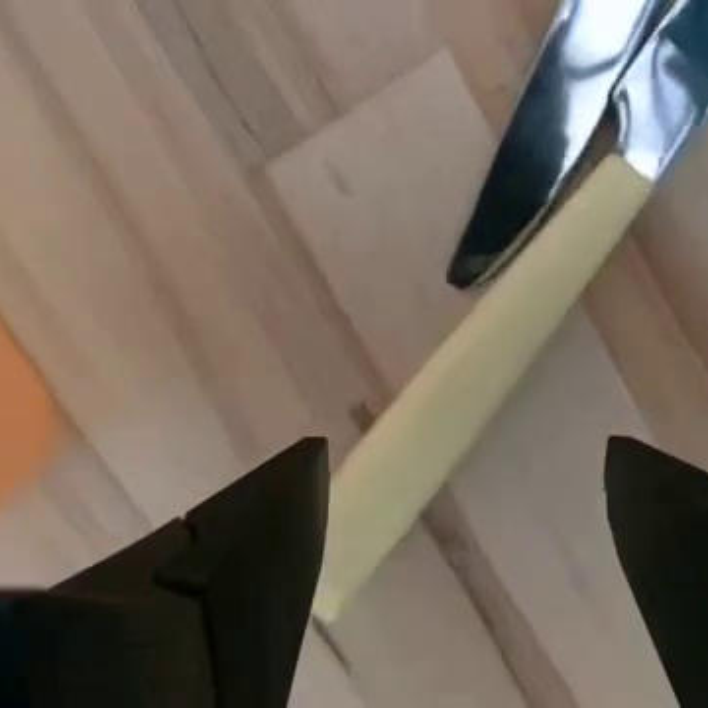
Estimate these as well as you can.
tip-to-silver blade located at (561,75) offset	right by 1.6 cm, up by 6.4 cm, forward by 2.6 cm
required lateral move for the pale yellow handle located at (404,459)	left
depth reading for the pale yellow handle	12.9 cm
